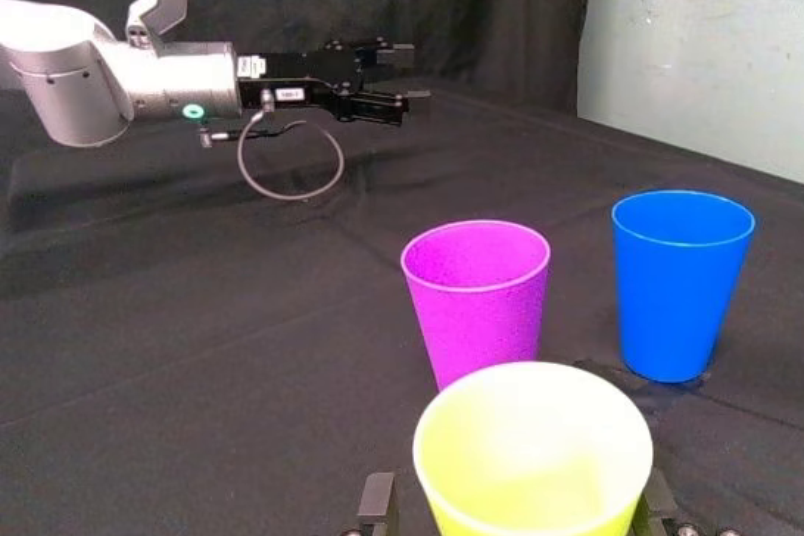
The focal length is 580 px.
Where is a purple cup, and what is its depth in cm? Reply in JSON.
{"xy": [476, 271], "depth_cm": 28.4}
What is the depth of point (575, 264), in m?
0.40
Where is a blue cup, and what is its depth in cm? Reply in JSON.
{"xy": [692, 292], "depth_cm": 25.5}
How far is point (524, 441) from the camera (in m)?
0.18
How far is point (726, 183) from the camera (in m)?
0.50
